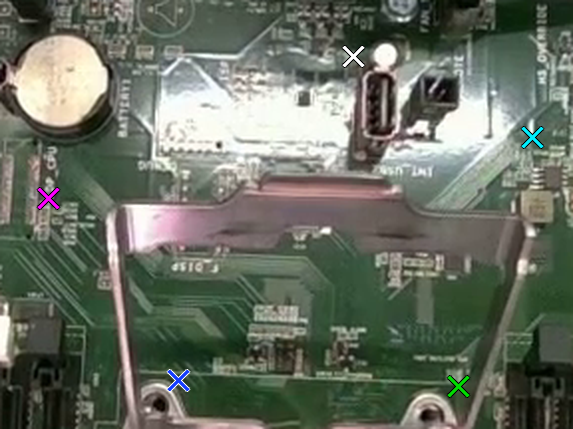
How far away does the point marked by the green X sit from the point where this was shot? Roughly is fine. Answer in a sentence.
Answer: That's 16 centimetres.
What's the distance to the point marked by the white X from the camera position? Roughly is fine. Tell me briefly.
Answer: Approximately 17 centimetres.
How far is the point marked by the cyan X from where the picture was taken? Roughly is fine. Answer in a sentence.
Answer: It's 17 centimetres away.
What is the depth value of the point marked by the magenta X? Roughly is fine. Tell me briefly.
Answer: 16 centimetres from the camera.
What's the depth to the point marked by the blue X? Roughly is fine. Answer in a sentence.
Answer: Its depth is about 16 centimetres.
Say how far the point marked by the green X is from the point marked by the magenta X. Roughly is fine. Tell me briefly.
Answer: Roughly 9 centimetres.
